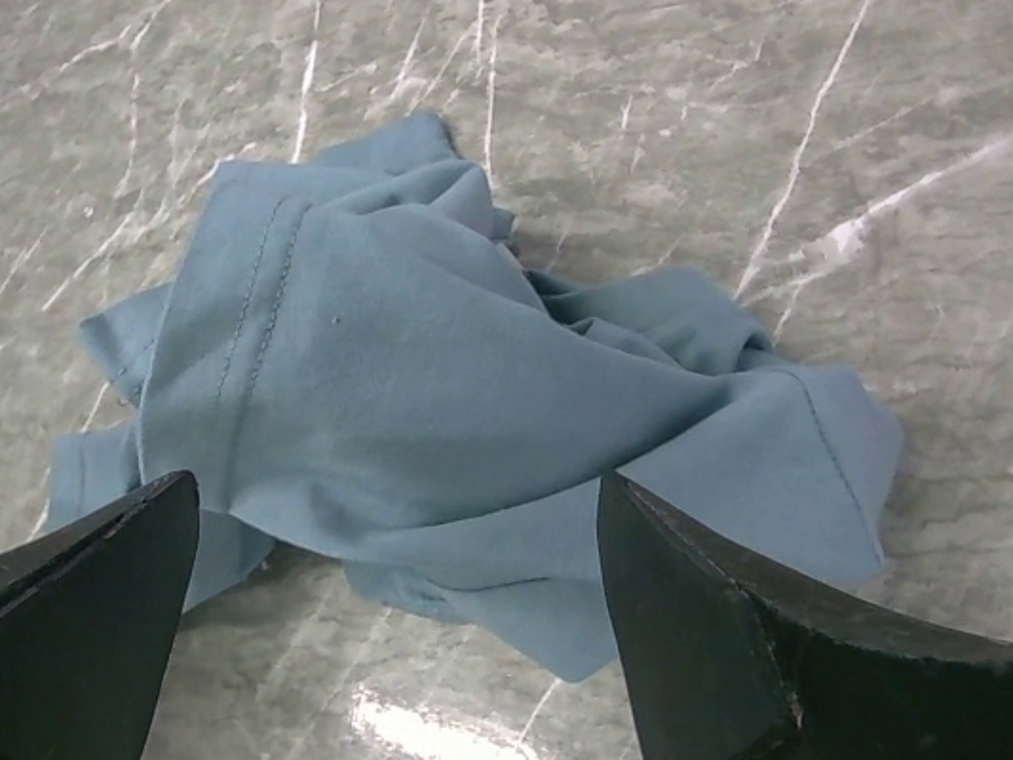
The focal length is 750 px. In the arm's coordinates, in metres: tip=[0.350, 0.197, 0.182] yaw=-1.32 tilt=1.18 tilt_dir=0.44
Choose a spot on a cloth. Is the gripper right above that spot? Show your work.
Cloth: at (401, 403)
Going straight down, the gripper lands at: (486, 518)
Error right in the picture ≈ -0.007 m
Error up in the picture ≈ 0.024 m
Picture right, in the arm's axes = (cos(yaw), sin(yaw)) = (cos(-1.32), sin(-1.32)) = (0.248, -0.969)
Picture up, in the arm's axes = (-sin(yaw), cos(yaw)) = (0.969, 0.248)
Move = error right × picture right + error up × picture up = -0.007 × (0.248, -0.969) + 0.024 × (0.969, 0.248) = (0.022, 0.013) m
Target = tip + move = (0.350, 0.197) + (0.022, 0.013) = (0.372, 0.210) m
Distance to move = √(0.022² + 0.013²) = 0.026 m
Lined up (within 0.02 m)? 0.026 ≥ 0.02, so no
